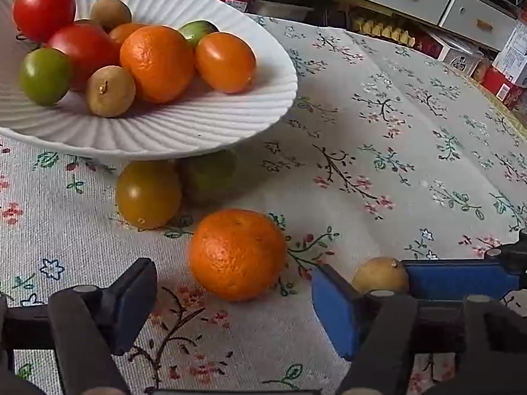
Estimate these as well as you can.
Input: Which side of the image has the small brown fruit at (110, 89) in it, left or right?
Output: left
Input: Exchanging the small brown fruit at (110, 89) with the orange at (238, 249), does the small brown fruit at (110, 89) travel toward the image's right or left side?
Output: right
